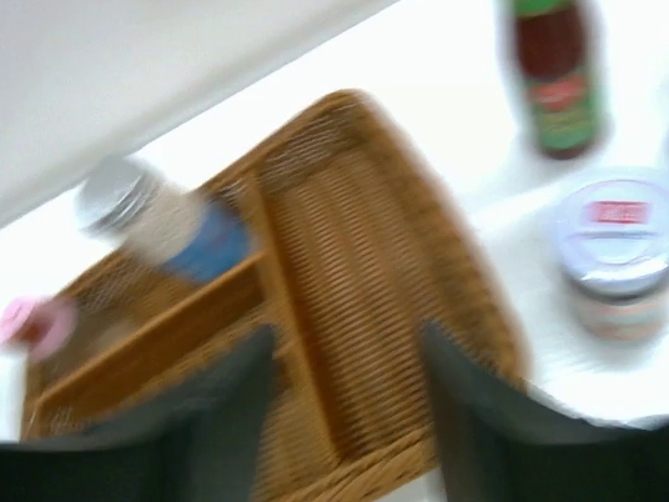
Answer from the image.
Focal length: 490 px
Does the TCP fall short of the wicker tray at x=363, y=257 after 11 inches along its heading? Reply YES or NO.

NO

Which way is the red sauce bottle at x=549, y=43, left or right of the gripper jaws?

Right

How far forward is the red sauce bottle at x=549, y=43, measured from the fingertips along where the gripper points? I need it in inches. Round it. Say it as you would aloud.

Seven inches

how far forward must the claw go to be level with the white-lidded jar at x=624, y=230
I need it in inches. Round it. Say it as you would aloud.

Three inches

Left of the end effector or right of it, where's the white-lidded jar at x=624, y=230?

Right

